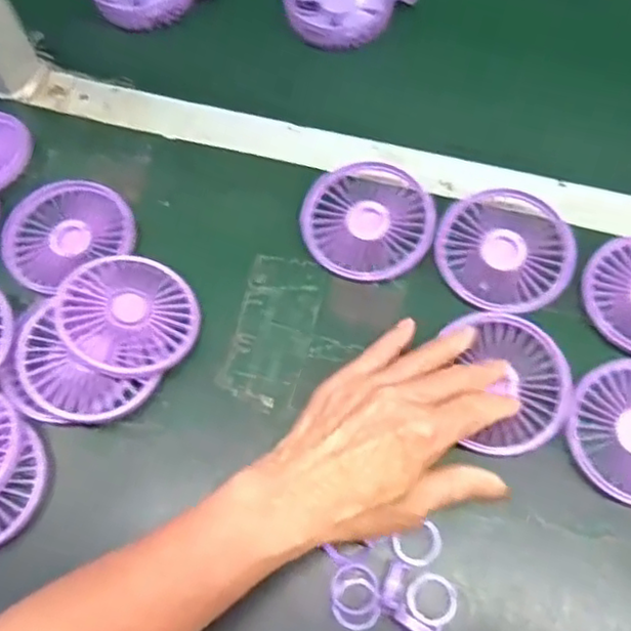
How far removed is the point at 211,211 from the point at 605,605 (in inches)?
14.15

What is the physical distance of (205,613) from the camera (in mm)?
335

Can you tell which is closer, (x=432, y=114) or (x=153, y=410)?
(x=153, y=410)

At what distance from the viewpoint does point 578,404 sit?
417 millimetres

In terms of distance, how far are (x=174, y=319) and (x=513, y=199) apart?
24.5 centimetres

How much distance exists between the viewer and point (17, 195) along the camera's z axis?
1.634 ft

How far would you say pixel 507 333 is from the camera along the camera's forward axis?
435 mm

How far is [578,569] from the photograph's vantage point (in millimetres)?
393

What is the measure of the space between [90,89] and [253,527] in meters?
0.396

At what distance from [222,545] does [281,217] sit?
0.239 m

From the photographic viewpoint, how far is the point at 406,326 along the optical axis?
419mm

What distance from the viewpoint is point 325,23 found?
565 millimetres

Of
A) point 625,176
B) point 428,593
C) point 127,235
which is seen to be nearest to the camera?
point 428,593

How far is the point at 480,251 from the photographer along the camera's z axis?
460 millimetres

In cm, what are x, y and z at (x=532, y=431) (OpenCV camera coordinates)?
(13.2, 7.1, 41.4)

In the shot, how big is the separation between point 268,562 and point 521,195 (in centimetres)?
29.5

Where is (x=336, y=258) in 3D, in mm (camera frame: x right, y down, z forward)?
(14, -39, 467)

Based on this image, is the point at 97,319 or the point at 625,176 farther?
the point at 625,176

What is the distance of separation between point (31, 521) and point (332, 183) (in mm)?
297

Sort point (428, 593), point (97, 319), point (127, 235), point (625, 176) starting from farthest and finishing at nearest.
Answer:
point (625, 176) → point (127, 235) → point (97, 319) → point (428, 593)

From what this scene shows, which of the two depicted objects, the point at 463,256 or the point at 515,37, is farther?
the point at 515,37

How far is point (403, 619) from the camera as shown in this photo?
0.374 meters

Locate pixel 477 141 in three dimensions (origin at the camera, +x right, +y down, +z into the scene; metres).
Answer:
(0.216, -0.231, 0.901)
